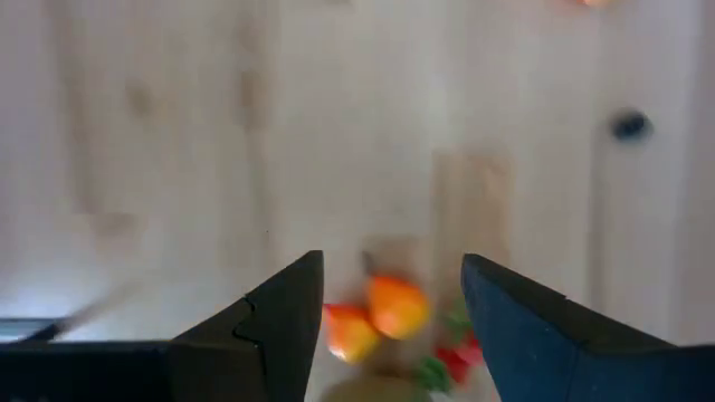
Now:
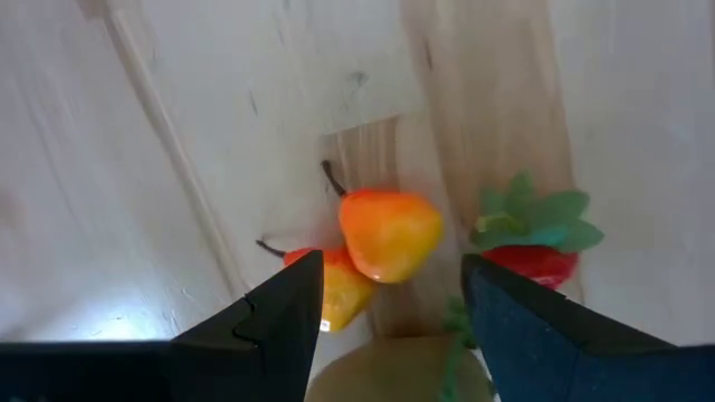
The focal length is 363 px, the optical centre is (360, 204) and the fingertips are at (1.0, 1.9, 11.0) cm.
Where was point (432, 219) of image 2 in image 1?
[424, 305]
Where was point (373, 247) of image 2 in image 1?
[386, 313]
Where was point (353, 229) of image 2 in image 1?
[375, 299]
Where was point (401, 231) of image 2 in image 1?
[404, 308]
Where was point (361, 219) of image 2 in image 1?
[381, 294]
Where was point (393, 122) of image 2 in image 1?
[411, 239]
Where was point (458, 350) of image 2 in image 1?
[421, 389]
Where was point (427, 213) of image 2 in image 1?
[421, 301]
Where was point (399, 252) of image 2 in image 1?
[401, 321]
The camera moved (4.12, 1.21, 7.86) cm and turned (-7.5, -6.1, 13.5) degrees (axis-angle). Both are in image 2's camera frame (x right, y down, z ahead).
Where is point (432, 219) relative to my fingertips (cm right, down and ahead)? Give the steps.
In image 1: (424, 305)
Lens distortion: small
Corrected for the turn = (424, 305) rotated by (7.5, 6.1, -13.5) degrees = (479, 236)
Parallax in x = 479 - 432 = 47 px
Pixels from centre = 479 - 360 = 119 px
Depth = (focal length * move right - pixels from centre * move ahead) / parallax = (363 * 4.12 - 119 * 7.86) / 47 = (1495.56 - 935.34) / 47 = 560.22 / 47 = 11.9 cm
Right of the camera = (x - centre x) * depth / focal length = (432 - 360) * 11.9 / 363 = 2.4 cm
Down from the camera = (y - centre y) * depth / focal length = (219 - 204) * 11.9 / 363 = 0.5 cm
Offset = (right, down, depth) - fingertips = (2.4, 0.5, 11.9) - (1.0, 1.9, 11.0) = (1.4, -1.4, 0.9) cm
Between the fingers? maybe
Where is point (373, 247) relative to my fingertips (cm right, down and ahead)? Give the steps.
In image 1: (386, 313)
Lens distortion: small
Corrected for the turn = (386, 313) rotated by (7.5, 6.1, -13.5) degrees = (443, 251)
Parallax in x = 443 - 373 = 70 px
Pixels from centre = 443 - 360 = 83 px
Depth = (focal length * move right - pixels from centre * move ahead) / parallax = (363 * 4.12 - 83 * 7.86) / 70 = (1495.56 - 652.38) / 70 = 843.18 / 70 = 12.0 cm
Right of the camera = (x - centre x) * depth / focal length = (373 - 360) * 12.0 / 363 = 0.4 cm
Down from the camera = (y - centre y) * depth / focal length = (247 - 204) * 12.0 / 363 = 1.4 cm
Offset = (right, down, depth) - fingertips = (0.4, 1.4, 12.0) - (1.0, 1.9, 11.0) = (-0.6, -0.5, 1.0) cm
Between the fingers? maybe
